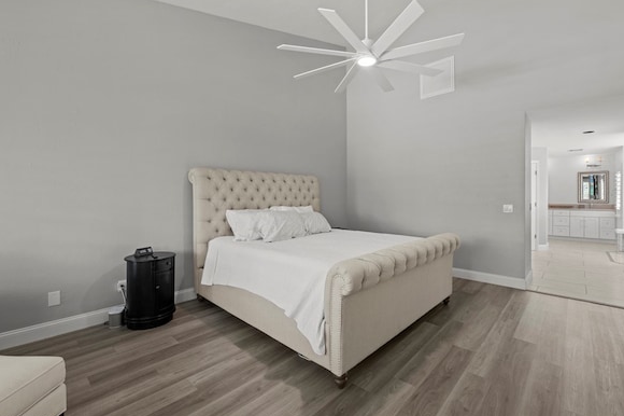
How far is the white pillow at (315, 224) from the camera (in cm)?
355.9
